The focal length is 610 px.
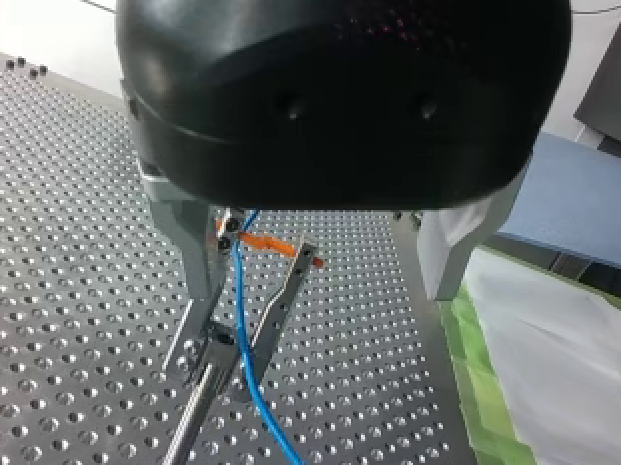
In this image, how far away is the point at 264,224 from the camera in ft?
2.03

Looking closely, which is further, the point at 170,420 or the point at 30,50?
the point at 30,50

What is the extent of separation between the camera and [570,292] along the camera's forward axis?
0.82 metres

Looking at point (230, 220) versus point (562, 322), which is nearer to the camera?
point (230, 220)

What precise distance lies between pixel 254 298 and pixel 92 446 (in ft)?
0.67

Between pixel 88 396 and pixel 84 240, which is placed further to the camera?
pixel 84 240

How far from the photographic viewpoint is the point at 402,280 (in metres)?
0.62

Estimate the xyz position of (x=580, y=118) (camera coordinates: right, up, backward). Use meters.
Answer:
(0.612, 0.258, -1.434)

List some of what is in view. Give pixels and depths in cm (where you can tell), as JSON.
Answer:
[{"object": "blue cable", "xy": [242, 330]}, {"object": "thin upright post", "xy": [188, 428], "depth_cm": 21.0}]

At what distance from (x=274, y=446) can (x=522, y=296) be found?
481 mm

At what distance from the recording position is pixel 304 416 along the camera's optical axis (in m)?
0.37

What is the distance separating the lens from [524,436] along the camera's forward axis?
17.89 inches

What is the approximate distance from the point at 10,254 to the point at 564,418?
452 millimetres

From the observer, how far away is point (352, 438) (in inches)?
14.63

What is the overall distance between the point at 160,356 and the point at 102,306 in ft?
0.18

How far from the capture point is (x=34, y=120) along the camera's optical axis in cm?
62.1

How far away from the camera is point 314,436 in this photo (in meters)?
0.37

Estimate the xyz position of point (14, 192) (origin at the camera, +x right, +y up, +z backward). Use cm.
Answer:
(-23.7, 3.2, -47.7)
